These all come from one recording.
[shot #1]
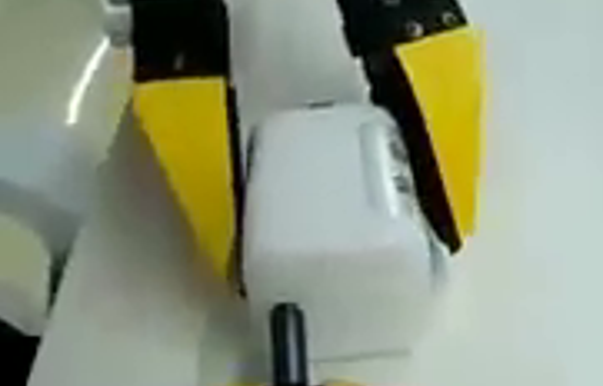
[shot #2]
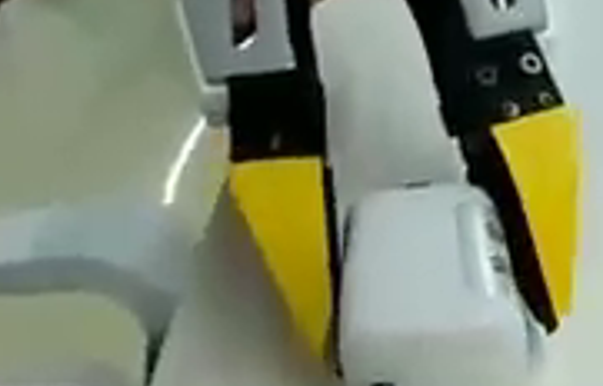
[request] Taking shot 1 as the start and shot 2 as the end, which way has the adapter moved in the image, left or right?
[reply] right
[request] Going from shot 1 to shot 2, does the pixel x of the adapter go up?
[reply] yes
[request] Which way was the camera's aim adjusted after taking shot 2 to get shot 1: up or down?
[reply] down
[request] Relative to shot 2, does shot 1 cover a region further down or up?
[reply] down
